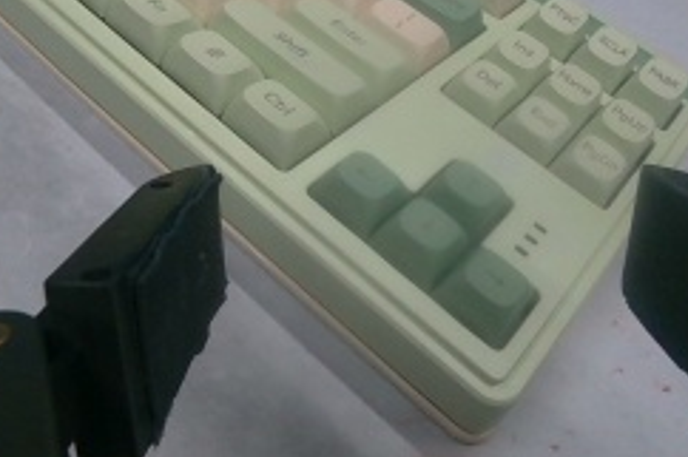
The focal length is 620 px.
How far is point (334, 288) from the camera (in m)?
0.14
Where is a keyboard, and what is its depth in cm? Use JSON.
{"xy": [299, 32], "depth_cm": 17.8}
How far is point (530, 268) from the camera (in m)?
0.15
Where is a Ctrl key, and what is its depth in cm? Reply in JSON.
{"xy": [271, 117], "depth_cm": 14.9}
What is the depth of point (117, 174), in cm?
16.1
